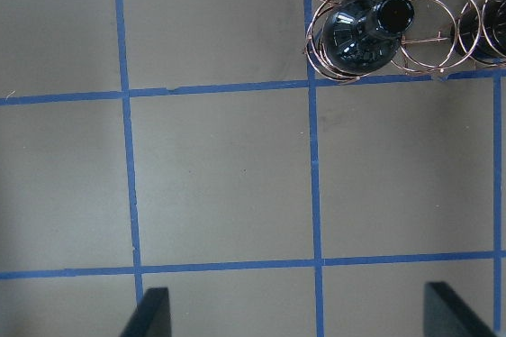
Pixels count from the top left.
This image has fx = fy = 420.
[INFO] gripper lateral delta to the bottle at (347,29): 6.1 centimeters right.
[INFO] the bottle at (347,29) ahead of fingertips along the tool axis: 21.5 centimeters.
